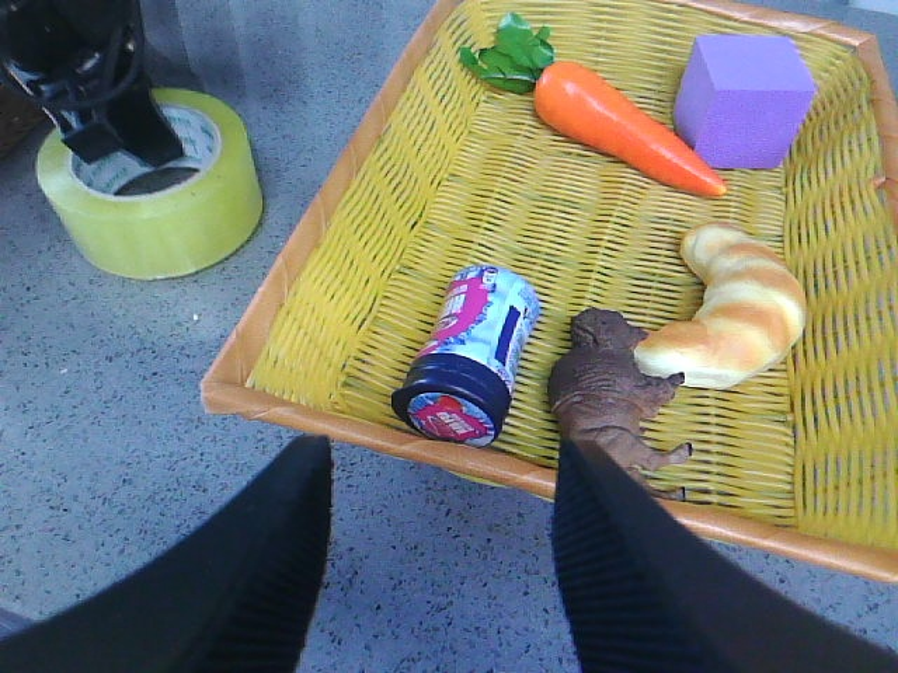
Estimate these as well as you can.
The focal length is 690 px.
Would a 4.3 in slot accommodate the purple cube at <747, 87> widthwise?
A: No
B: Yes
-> B
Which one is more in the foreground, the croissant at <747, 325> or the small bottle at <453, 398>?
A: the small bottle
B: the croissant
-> A
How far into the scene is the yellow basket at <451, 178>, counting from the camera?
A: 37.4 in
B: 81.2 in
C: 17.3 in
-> C
